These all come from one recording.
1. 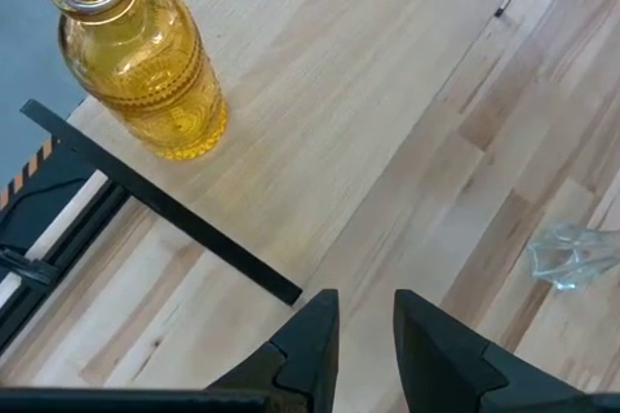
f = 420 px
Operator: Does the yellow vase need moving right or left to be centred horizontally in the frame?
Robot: Right
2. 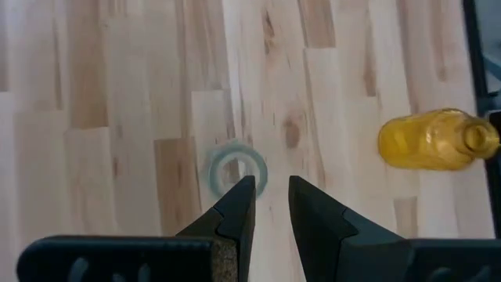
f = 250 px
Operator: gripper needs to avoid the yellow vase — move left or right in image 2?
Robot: Left
